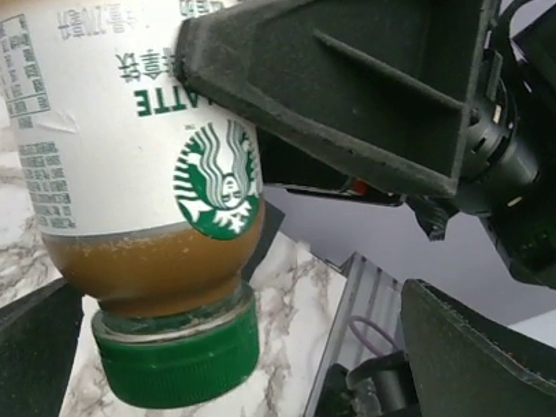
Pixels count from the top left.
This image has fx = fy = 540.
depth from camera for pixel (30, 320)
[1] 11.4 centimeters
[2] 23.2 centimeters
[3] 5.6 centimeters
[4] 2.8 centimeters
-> [1]
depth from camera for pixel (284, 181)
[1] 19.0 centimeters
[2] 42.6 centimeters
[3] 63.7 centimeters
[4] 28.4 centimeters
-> [1]
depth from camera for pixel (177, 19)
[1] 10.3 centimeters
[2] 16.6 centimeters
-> [1]
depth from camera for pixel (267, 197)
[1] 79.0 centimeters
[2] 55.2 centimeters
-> [1]
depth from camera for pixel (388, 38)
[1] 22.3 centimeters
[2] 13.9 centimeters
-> [2]
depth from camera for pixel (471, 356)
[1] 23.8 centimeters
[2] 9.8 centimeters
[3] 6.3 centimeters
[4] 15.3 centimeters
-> [2]
